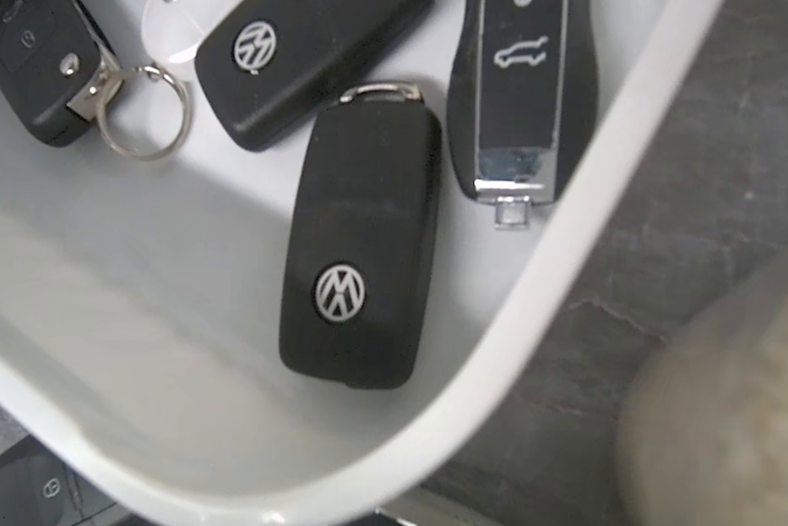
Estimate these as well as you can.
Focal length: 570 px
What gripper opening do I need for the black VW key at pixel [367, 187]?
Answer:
It measures about 1.4 inches.
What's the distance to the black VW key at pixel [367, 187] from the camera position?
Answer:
5.1 inches from the camera.
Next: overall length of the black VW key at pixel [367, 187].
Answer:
It measures roughly 2.6 inches.
